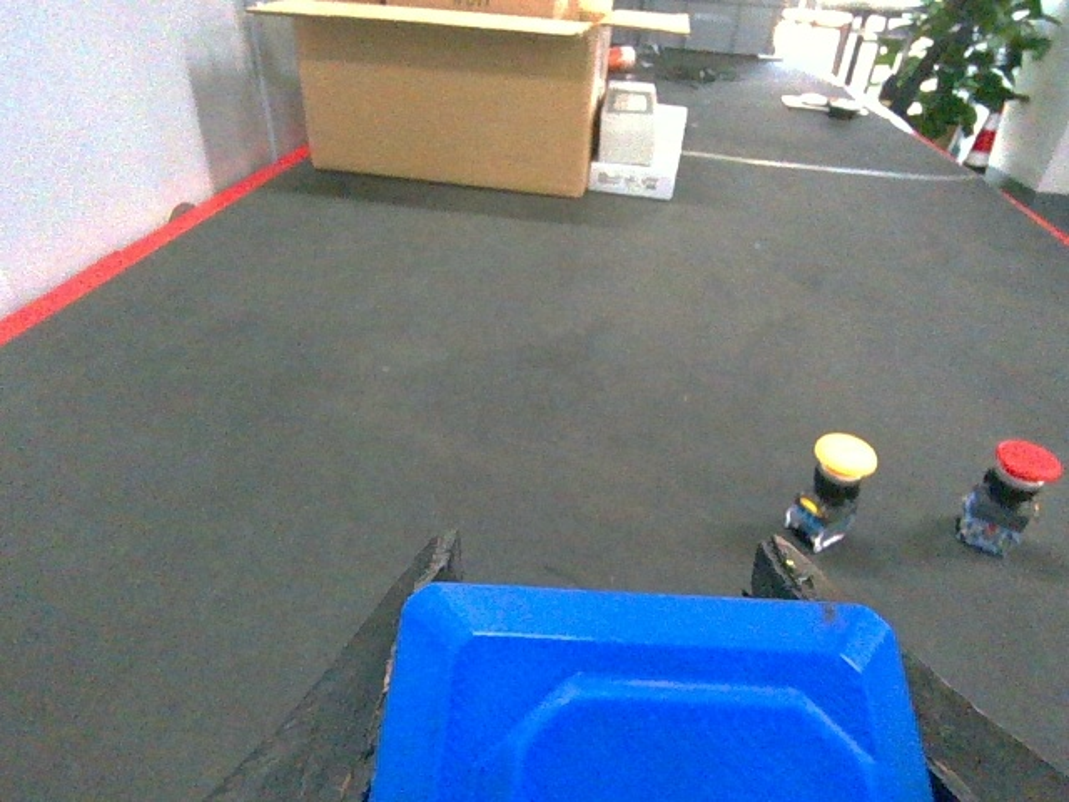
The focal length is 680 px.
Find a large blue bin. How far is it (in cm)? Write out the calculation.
Position in the image: (531, 694)
Edge pixels: (390, 693), (906, 693)
Span in pixels = 906 − 390 = 516 px
Real span ≈ 5.0 cm
Depth = focal length × real span ÷ span in pixels = 680 × 5.0 ÷ 516 = 6.6 cm
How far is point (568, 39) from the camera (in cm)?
95.3
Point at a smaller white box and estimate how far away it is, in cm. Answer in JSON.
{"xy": [618, 179], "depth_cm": 110.9}
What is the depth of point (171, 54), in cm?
89.1
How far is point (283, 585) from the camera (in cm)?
43.3
